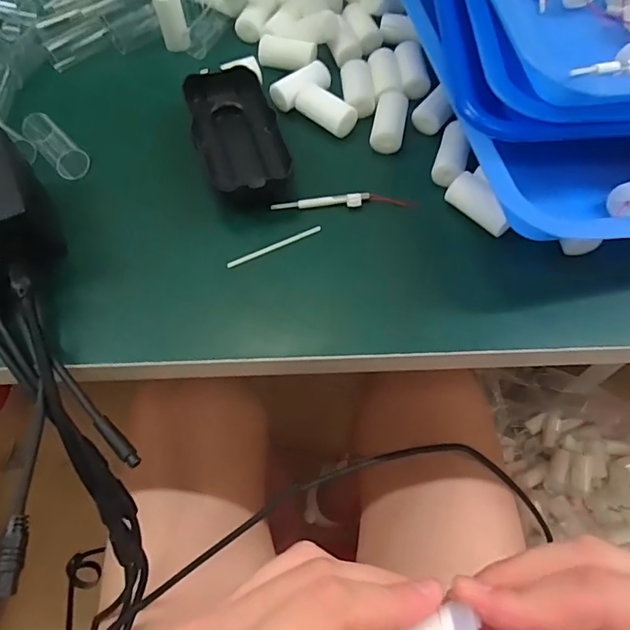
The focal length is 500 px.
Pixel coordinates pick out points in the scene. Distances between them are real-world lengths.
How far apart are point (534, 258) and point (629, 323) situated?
7.5 centimetres

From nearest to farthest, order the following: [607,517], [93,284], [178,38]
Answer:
[93,284] → [178,38] → [607,517]

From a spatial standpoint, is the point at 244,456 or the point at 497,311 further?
the point at 244,456

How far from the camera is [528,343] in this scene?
29.7cm

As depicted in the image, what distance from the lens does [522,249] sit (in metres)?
0.290

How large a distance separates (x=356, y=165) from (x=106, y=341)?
19.1cm

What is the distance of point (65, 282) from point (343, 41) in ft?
0.848

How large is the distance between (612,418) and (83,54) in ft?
2.241

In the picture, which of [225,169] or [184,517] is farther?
[184,517]

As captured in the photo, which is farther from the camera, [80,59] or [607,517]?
[607,517]

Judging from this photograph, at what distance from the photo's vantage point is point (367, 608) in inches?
5.67

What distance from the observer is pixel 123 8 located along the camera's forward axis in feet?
1.336

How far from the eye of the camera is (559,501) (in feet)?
1.873

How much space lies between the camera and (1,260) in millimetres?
273

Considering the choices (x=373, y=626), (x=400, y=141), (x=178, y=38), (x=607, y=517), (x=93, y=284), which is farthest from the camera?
(x=607, y=517)

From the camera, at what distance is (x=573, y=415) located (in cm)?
65.5

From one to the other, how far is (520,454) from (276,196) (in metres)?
0.515

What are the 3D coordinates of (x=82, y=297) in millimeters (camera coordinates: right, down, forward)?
(-135, -10, 292)

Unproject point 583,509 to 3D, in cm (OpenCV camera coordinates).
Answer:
(30.9, 22.3, 57.6)

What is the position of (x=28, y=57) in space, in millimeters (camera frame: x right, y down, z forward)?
(-218, -197, 382)

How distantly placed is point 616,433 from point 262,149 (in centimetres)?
55.6

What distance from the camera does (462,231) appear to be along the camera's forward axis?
0.304 m

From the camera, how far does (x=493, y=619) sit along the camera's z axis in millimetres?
153
